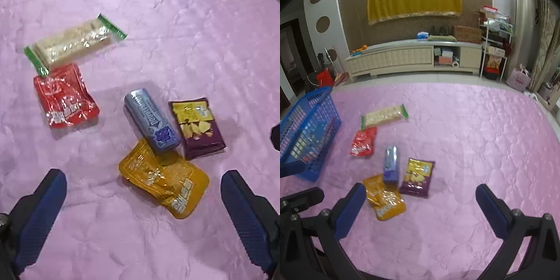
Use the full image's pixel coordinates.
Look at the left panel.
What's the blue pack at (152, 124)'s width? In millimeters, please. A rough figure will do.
31

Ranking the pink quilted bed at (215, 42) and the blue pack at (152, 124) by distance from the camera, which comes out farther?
pink quilted bed

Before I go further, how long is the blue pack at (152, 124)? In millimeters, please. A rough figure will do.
79

